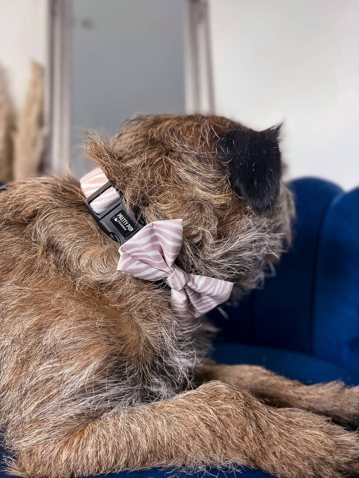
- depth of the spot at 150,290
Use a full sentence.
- The spot at 150,290 is at a depth of 0.611 metres.
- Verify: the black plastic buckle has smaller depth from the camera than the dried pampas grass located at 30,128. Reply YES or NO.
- YES
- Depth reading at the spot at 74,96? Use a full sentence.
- In this image, the depth of the spot at 74,96 is roughly 1.470 metres.
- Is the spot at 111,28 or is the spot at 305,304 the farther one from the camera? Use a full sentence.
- When the spot at 111,28 and the spot at 305,304 are compared by camera distance, the farther is the spot at 111,28.
